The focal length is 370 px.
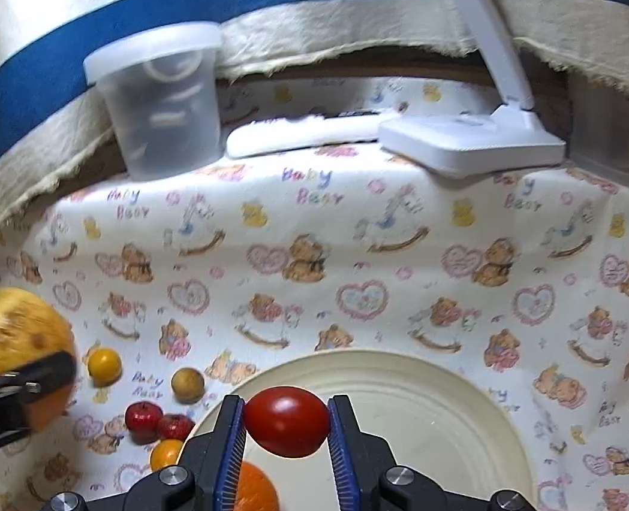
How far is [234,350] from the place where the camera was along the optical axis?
0.915 ft

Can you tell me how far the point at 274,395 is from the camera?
0.106m

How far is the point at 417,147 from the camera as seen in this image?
210 mm

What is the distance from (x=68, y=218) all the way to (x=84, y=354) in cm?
13.3

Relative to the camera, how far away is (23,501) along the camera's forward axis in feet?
0.488

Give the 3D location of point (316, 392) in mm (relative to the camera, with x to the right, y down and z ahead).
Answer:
(2, 91, 234)

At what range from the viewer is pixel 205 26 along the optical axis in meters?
0.211

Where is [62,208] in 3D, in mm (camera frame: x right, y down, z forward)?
(-203, -46, 247)

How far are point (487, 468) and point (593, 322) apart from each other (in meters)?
0.145

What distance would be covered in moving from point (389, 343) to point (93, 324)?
0.264 metres

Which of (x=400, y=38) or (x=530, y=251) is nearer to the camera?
(x=530, y=251)

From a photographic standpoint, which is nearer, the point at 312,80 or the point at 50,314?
the point at 50,314

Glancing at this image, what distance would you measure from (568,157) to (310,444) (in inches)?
11.29

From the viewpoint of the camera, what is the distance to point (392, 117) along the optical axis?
0.874ft

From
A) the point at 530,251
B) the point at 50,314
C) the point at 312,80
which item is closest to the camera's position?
the point at 50,314

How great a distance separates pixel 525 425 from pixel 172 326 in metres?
0.283

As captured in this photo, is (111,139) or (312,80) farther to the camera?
(312,80)

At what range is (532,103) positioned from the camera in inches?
8.84

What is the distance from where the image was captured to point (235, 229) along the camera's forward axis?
9.43 inches

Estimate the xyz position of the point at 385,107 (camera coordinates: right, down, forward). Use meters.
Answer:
(0.063, -0.131, 0.301)

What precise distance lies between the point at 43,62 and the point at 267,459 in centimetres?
32.3

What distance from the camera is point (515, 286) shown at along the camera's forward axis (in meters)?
0.238

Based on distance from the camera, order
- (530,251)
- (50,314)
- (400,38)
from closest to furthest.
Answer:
(50,314) → (530,251) → (400,38)
